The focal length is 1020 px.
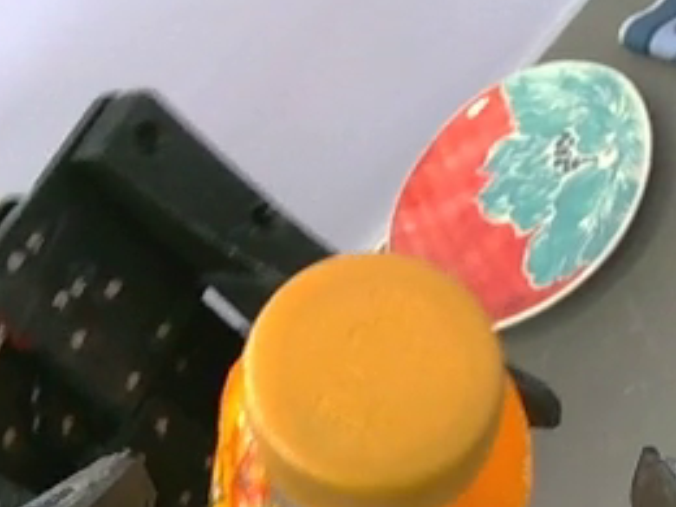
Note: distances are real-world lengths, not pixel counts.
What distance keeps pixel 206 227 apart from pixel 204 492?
67 mm

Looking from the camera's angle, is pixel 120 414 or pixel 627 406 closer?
pixel 120 414

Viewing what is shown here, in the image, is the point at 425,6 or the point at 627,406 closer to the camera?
the point at 627,406

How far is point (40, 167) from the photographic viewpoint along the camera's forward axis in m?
0.759

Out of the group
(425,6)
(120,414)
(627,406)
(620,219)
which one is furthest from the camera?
(425,6)

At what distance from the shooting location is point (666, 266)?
62.0 centimetres

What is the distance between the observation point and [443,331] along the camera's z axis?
161 mm

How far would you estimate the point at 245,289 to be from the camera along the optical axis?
246 mm

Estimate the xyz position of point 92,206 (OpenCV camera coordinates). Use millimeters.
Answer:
(-55, -10, 237)

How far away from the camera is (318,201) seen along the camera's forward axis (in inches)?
33.89

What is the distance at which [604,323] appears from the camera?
631 millimetres

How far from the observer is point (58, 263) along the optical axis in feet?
0.754

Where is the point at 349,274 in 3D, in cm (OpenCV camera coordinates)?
(0.2, 0.4, 16.4)

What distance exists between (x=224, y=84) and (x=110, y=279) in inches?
22.30

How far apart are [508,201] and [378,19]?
7.44 inches

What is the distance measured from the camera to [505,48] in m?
0.868

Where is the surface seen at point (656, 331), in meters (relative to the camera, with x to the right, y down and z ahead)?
(0.192, 0.047, 0.600)

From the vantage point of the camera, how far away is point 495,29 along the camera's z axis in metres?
0.858

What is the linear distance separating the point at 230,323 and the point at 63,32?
0.519m

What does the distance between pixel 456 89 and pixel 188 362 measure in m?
0.652

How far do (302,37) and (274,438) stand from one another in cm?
66.9

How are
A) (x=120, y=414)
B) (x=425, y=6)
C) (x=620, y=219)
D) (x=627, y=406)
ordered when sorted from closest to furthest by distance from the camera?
(x=120, y=414) → (x=627, y=406) → (x=620, y=219) → (x=425, y=6)
